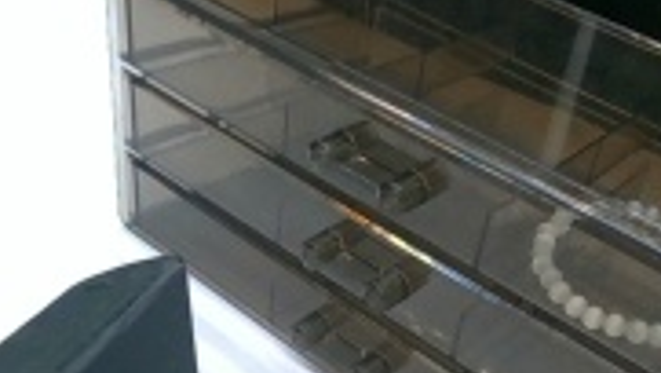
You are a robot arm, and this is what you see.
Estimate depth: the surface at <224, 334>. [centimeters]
28.1
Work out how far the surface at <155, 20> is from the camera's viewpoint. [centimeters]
27.1
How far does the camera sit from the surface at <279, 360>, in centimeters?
27.3
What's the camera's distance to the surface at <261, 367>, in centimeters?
27.0
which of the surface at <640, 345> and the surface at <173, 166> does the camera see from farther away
surface at <173, 166>
